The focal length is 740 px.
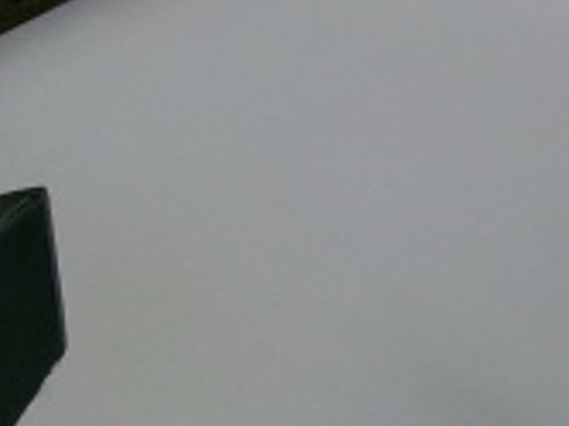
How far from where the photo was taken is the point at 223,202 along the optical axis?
0.290m

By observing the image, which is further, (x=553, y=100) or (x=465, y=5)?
(x=465, y=5)

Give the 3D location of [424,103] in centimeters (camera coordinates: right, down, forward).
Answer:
(6.0, -4.6, 30.9)

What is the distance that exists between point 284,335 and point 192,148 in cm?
11.4

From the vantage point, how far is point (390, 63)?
0.336 metres

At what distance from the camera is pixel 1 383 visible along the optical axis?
8.3 centimetres

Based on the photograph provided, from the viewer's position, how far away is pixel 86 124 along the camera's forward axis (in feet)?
1.157

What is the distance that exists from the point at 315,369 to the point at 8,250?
0.497 feet

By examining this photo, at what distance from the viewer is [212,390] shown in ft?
0.747

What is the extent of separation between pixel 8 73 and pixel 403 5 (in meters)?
0.215

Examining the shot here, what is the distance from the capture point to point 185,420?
22.2cm

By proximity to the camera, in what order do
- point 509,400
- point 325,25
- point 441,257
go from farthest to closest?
point 325,25 > point 441,257 > point 509,400

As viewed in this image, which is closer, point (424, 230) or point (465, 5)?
point (424, 230)

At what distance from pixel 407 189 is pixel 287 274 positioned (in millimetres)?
56

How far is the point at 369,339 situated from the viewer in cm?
22.7

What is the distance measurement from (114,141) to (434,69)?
5.79 inches

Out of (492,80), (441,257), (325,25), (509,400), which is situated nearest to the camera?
(509,400)

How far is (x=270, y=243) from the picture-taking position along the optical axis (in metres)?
0.268

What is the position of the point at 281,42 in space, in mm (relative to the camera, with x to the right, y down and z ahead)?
(-1, -86, 370)

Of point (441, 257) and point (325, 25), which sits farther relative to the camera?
point (325, 25)

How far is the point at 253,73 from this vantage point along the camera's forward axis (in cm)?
35.4

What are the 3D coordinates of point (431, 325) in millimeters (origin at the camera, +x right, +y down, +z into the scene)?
(45, 34, 226)

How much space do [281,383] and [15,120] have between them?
216 millimetres
